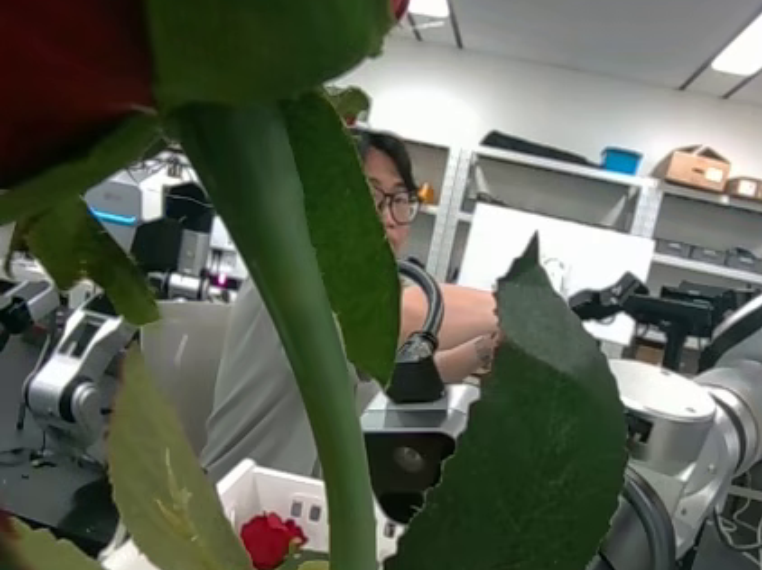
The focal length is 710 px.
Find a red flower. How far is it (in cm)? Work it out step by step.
Location: (266, 542)
Edges: (253, 518), (284, 556)
Size in the image = sqrt((284 - 253)**2 + (556 - 518)**2) = 49 px
Actual size ~ 5.6 cm
Depth = focal length * actual size / size in the image = 710 * 5.6 / 49 = 81.1 cm
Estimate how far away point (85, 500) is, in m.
2.244
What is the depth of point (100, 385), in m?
2.140
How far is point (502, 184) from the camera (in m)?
5.510
